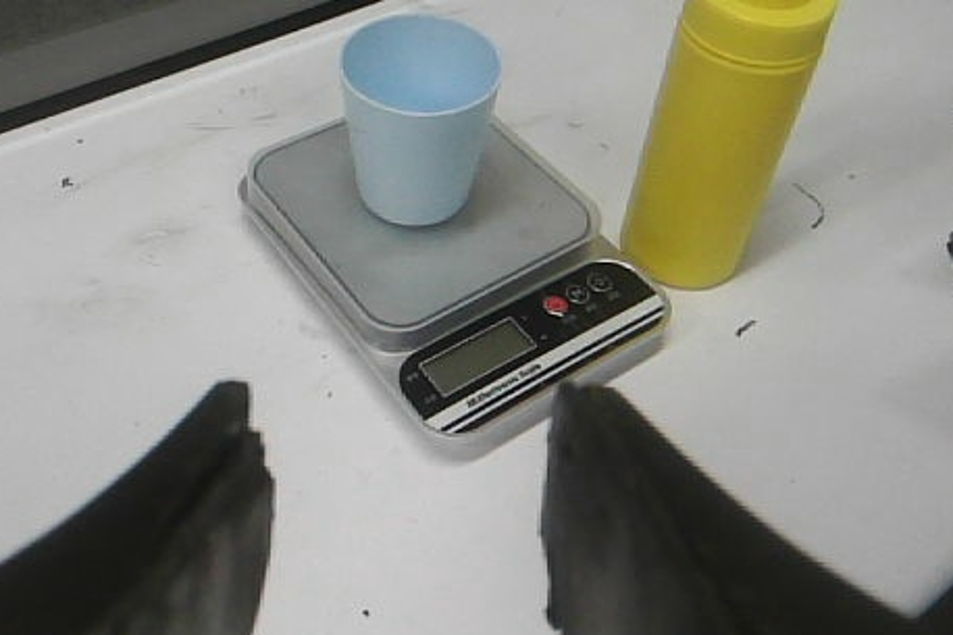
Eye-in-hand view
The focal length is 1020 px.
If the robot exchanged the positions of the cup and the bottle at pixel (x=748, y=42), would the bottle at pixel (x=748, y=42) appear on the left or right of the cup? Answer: left
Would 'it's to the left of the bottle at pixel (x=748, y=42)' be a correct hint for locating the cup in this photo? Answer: yes
